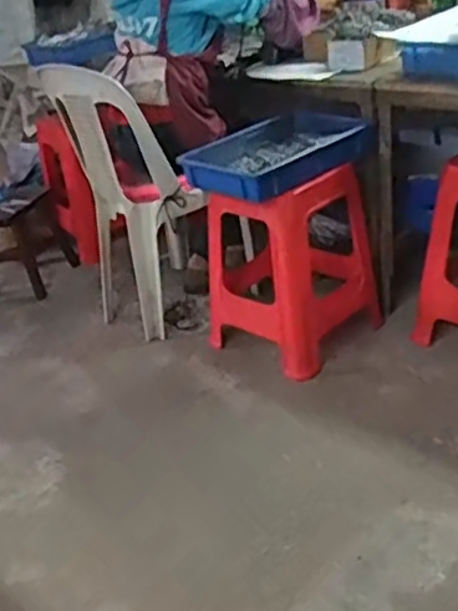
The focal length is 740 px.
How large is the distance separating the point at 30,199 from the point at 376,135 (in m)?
1.112

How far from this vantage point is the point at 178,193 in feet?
6.144

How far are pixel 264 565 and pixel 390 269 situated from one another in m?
0.913

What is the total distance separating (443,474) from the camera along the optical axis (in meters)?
1.481

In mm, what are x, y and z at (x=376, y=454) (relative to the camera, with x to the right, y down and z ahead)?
(310, 316, 1541)

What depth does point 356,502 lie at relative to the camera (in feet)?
4.712

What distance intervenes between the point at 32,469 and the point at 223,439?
0.441m

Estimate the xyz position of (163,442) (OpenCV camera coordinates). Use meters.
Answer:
(-0.150, 0.314, 1.659)

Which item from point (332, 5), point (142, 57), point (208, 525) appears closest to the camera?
point (208, 525)

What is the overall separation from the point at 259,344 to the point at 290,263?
302 mm

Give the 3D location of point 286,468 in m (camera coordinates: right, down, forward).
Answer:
(0.121, 0.344, 1.528)

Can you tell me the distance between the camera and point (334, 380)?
1.768m

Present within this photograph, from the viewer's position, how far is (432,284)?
5.834 ft

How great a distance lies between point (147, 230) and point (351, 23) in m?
0.716

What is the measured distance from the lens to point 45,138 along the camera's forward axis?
246.8 centimetres

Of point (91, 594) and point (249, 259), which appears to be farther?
point (249, 259)

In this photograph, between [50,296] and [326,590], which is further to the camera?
[50,296]

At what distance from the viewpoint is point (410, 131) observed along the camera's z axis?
2.188m

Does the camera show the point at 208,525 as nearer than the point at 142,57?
Yes

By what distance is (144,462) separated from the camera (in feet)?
5.302

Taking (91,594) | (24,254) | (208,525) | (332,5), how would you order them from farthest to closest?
(24,254) > (332,5) > (208,525) > (91,594)

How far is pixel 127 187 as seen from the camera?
6.342 feet

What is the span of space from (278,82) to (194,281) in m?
0.585
